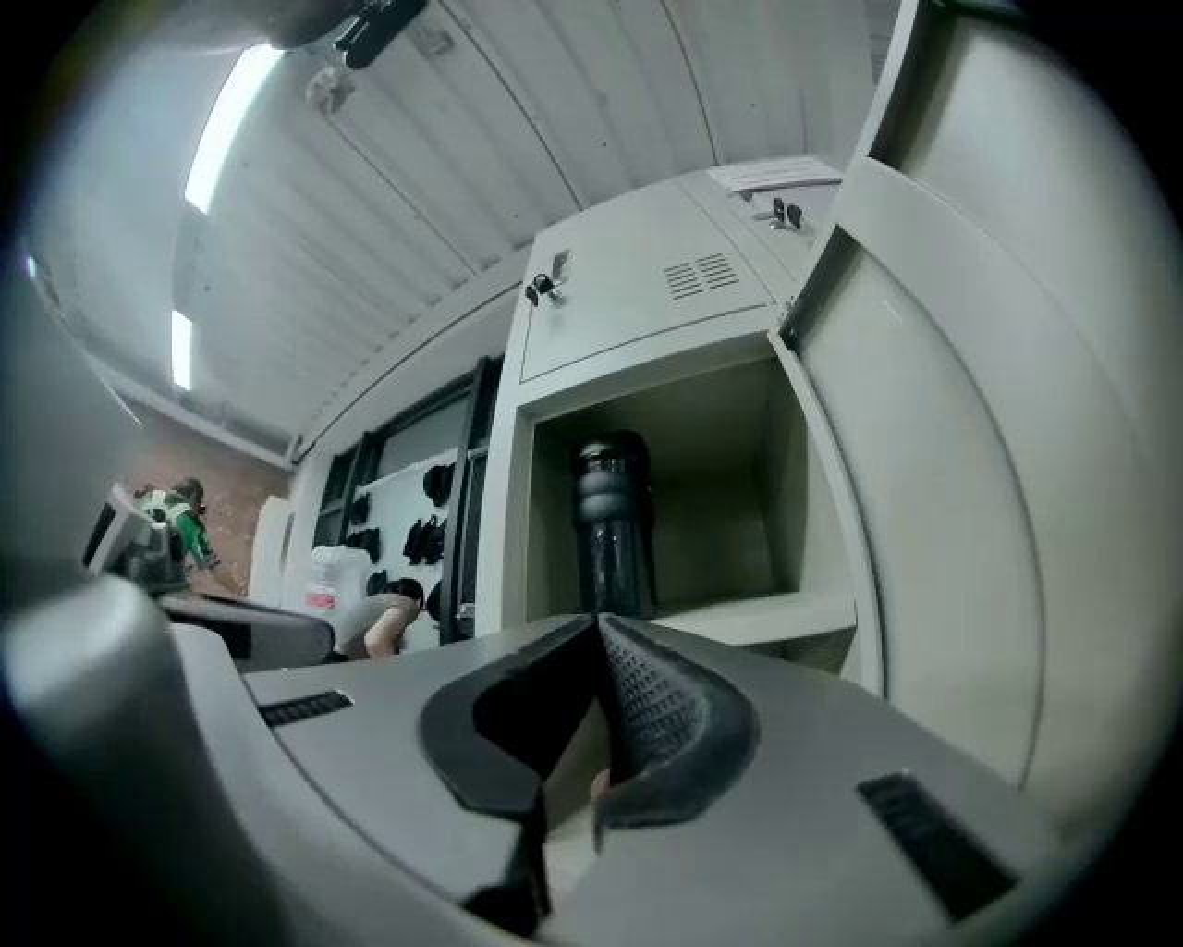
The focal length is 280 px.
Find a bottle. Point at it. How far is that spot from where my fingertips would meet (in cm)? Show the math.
Where the fingertips would meet: pixel (578, 607), depth ≈ 10.7 cm
Bottle: pixel (610, 528), depth ≈ 28.2 cm
Forward = object depth - fingertip depth = 28.2 - 10.7 = 17.5 cm
Right of the fingertips ≈ 2.3 cm
Down from the fingertips ≈ 0.0 cm
Total distance = √(forward² + right² + down²) = √(17.5² + 2.3² + 0.0²) = 17.7 cm
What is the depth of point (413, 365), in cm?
182.1
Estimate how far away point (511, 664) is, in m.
0.065
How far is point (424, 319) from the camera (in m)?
1.780
